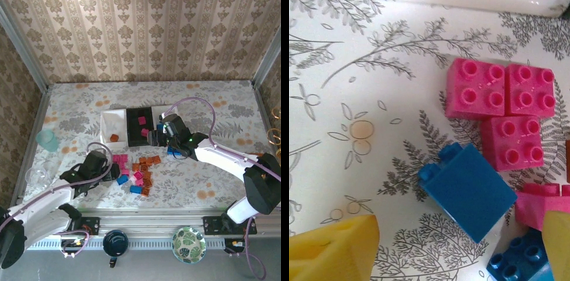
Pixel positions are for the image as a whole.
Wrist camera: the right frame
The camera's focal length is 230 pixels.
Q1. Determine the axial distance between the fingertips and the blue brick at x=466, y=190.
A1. approx. 2.0 centimeters

